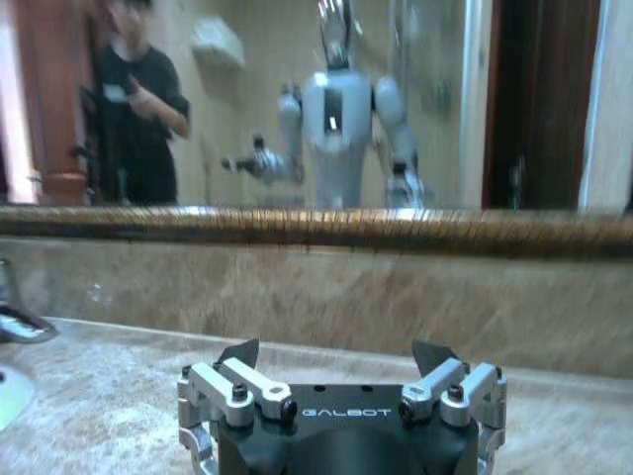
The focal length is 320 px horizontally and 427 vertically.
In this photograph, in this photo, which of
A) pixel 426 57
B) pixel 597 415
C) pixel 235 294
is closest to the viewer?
pixel 597 415

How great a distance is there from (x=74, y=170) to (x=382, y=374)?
2390 millimetres

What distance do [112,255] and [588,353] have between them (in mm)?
797

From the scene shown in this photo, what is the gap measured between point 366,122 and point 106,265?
38.55 inches

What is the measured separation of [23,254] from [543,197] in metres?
1.564

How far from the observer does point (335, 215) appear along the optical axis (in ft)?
1.613

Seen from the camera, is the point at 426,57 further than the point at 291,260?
Yes

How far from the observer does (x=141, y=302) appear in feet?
2.013

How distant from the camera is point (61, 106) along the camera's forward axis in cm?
207.5

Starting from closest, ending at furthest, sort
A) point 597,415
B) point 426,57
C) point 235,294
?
point 597,415 < point 235,294 < point 426,57

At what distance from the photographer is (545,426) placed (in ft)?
1.244

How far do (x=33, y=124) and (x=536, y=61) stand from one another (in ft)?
9.381

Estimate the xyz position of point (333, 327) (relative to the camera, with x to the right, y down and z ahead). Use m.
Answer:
(0.026, 0.101, 0.528)

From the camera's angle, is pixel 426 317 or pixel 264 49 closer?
pixel 426 317

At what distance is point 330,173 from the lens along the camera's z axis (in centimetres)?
131.3

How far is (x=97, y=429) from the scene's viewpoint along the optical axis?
38.9 centimetres

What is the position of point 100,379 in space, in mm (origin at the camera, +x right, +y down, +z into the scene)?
(-326, 152, 481)

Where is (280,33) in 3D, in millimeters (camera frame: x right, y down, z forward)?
(-336, -1414, 2869)

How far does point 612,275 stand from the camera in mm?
426

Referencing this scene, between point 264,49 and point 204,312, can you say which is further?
point 264,49

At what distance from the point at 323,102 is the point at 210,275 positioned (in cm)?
86.3

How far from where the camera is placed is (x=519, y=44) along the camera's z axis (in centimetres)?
135.8

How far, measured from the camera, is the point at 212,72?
261.2 centimetres
